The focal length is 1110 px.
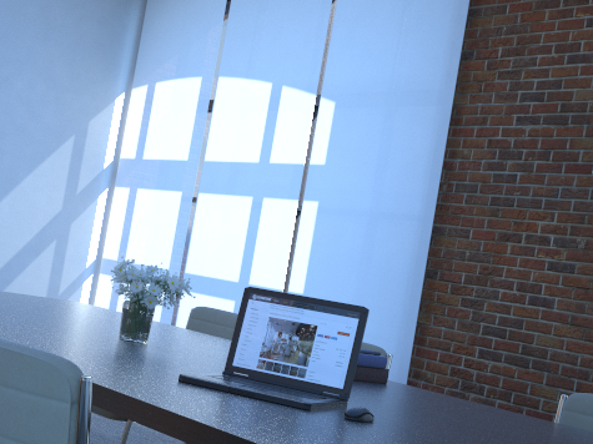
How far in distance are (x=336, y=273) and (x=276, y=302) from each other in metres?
3.91

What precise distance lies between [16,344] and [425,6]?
5270 millimetres

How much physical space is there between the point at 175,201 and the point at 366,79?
2179mm

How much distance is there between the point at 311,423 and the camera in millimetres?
2554

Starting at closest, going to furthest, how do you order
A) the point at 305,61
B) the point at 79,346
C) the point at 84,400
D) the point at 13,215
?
the point at 84,400 → the point at 79,346 → the point at 305,61 → the point at 13,215

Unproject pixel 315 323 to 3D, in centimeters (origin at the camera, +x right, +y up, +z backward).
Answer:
(5, -29, -314)

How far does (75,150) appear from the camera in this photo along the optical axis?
9294 millimetres

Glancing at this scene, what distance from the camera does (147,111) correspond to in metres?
9.23

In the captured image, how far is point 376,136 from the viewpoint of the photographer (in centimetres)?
703

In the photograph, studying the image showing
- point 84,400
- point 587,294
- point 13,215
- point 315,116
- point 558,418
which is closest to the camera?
point 84,400

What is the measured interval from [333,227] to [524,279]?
5.03 feet

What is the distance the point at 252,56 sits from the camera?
26.9ft

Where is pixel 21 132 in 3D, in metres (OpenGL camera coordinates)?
(-2.25, 0.73, -8.97)

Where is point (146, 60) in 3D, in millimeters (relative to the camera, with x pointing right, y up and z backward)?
(-1277, 1376, -9376)

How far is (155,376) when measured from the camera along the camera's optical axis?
2989 millimetres

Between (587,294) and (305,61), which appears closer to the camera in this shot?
(587,294)

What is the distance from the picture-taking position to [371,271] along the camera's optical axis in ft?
22.5

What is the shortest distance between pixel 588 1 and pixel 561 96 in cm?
52

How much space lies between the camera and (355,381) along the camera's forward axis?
4.04 meters

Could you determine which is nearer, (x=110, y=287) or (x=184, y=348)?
(x=184, y=348)

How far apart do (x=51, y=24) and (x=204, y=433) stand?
7.40 meters

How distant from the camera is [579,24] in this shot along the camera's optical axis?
6070mm

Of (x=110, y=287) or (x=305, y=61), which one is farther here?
(x=110, y=287)
